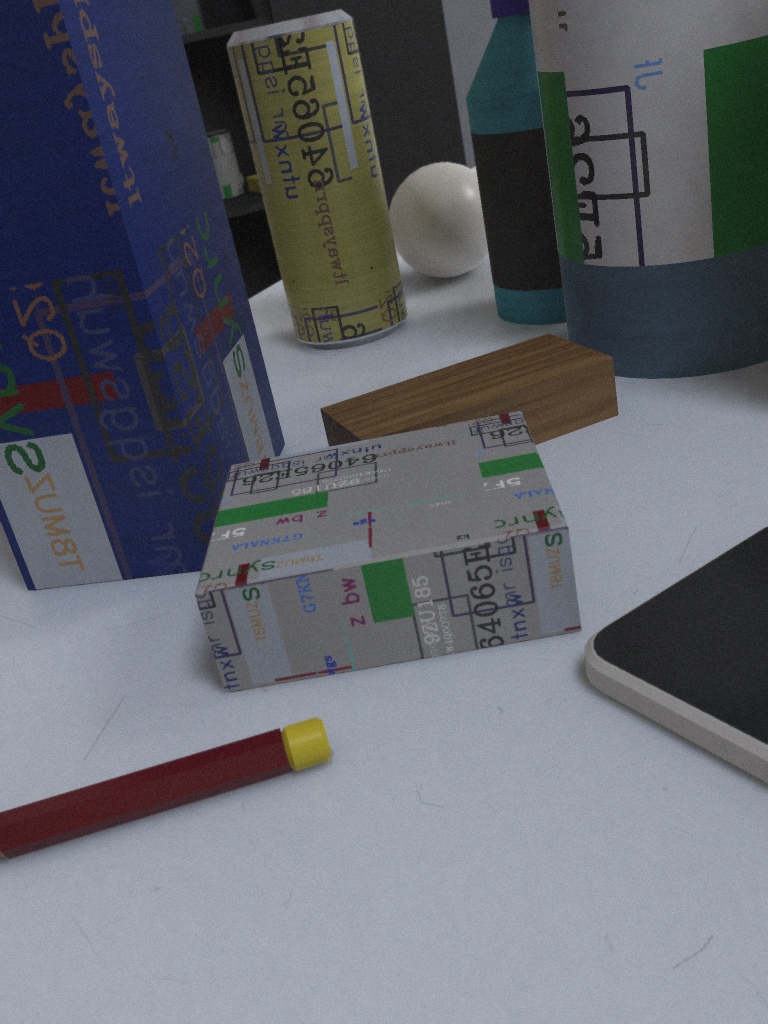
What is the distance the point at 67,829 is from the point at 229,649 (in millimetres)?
52

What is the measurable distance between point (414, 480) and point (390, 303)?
0.726 feet

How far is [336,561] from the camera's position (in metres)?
0.227

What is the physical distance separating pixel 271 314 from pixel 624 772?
0.397m

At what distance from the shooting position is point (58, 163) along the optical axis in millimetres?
248

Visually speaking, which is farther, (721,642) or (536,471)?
(536,471)

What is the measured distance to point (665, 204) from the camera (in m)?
0.333

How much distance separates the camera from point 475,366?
13.71 inches

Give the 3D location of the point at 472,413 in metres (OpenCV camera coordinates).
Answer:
(0.027, -0.030, 0.318)

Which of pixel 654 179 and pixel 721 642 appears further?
pixel 654 179

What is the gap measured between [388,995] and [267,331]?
0.397 m

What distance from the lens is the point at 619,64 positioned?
1.046 feet

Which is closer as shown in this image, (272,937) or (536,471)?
(272,937)

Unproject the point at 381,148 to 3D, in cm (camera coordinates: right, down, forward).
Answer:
(-0.5, -66.4, 189.9)

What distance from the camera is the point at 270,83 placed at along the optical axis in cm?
41.4

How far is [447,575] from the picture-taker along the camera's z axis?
22.7cm

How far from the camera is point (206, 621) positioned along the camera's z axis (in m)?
0.231
